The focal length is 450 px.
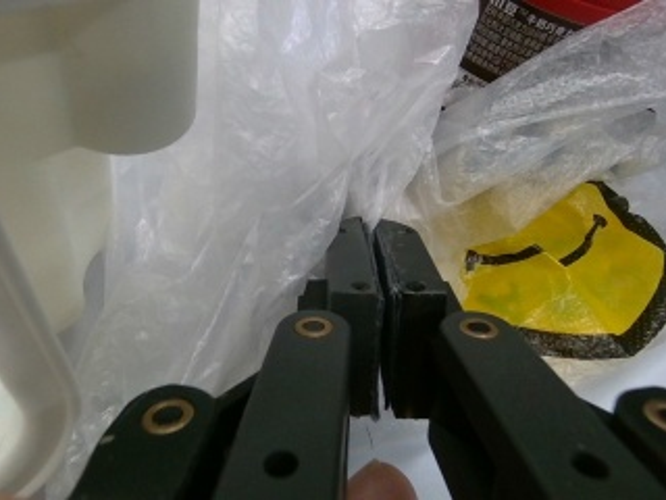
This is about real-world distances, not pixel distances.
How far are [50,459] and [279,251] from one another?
0.182ft

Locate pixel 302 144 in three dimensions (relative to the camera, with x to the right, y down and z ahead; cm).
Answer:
(-0.7, -2.4, 10.5)

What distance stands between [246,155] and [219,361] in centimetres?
4.7

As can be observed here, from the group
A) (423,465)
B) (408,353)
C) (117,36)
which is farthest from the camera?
(423,465)

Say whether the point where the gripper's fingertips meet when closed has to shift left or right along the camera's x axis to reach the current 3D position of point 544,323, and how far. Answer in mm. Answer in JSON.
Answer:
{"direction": "right", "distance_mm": 42}

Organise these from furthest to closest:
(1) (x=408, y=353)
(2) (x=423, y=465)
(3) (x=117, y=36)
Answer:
(2) (x=423, y=465) → (1) (x=408, y=353) → (3) (x=117, y=36)

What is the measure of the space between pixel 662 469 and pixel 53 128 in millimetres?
71

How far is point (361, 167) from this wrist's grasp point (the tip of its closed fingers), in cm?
2.8

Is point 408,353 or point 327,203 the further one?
point 327,203

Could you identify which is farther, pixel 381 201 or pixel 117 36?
pixel 381 201

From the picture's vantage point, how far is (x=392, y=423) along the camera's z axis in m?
0.10

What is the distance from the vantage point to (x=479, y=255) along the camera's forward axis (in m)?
0.12

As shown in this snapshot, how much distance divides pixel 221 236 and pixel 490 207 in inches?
2.88

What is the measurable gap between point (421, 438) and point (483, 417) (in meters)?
0.05

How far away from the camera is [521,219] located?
127mm

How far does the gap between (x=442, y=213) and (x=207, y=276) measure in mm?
64

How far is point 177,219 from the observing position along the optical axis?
102 millimetres

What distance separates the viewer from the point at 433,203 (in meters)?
0.12

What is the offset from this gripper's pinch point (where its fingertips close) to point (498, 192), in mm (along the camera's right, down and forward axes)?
(39, -24, 14)

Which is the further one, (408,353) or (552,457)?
(408,353)

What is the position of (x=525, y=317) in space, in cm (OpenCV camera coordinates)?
(4.5, 1.6, 10.6)

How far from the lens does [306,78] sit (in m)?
0.10

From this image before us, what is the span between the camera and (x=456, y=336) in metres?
0.06

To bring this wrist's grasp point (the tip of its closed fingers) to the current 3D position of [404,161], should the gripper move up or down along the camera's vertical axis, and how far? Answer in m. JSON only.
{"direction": "up", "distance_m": 0.028}

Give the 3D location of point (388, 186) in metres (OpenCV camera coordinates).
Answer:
(0.013, -0.015, 0.107)

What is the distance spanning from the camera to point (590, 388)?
11.0cm

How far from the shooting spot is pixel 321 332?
6.4 cm
